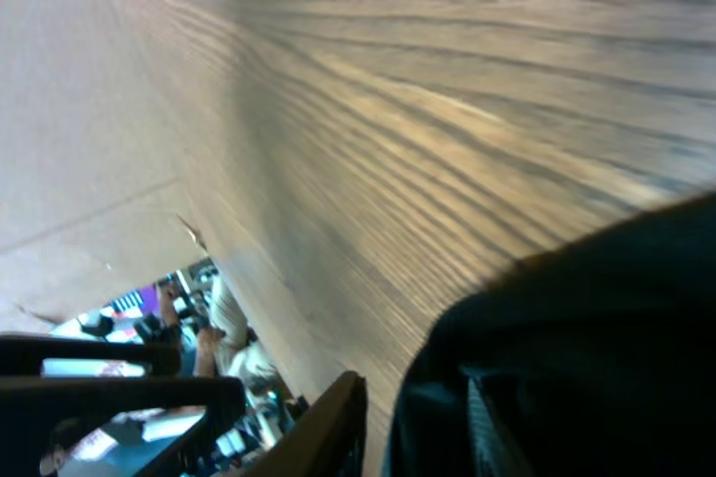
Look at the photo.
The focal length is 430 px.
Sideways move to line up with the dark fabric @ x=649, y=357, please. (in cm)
Right 4.1 centimeters
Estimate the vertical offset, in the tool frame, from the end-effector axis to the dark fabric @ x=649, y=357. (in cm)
Up 2.1 centimeters
